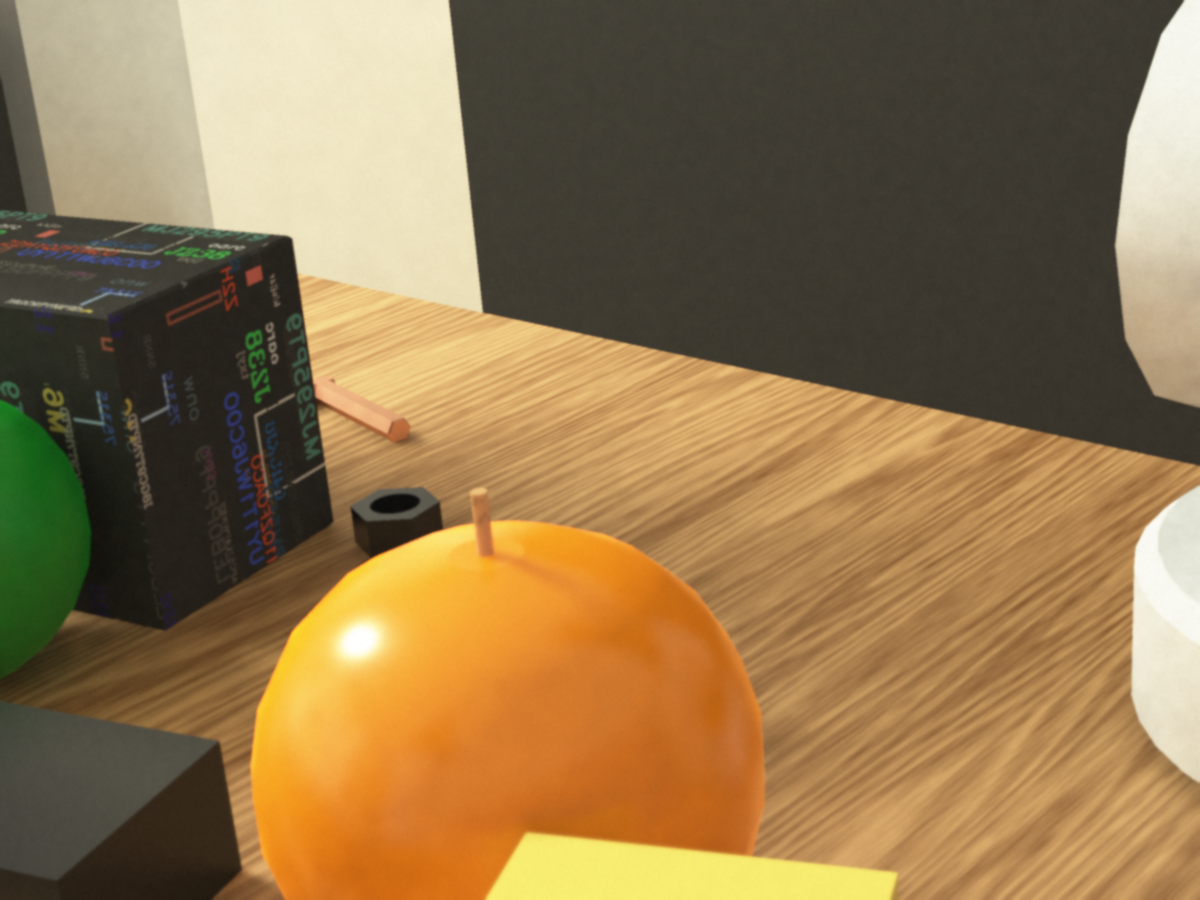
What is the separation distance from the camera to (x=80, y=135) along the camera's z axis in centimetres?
263.3

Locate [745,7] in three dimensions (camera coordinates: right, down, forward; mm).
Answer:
(58, -177, 784)

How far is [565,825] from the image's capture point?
0.27 m

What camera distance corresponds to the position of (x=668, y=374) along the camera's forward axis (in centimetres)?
57.7

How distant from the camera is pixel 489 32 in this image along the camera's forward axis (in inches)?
34.90

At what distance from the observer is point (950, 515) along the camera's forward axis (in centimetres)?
46.9

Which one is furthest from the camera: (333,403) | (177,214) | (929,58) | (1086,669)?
(177,214)

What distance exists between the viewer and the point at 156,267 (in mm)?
449

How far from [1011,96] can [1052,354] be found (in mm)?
99

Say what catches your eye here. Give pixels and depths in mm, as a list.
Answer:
- nut (394, 519): 469 mm

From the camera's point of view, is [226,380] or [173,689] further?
[226,380]

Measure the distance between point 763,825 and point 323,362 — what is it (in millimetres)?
301

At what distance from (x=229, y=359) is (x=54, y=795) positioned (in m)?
0.15

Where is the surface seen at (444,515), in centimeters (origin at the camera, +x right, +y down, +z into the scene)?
(-3.9, 1.7, 49.4)

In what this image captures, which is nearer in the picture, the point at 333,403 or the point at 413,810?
the point at 413,810

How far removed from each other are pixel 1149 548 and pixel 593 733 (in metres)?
0.14

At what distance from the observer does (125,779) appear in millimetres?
333

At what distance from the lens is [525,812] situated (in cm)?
26.8
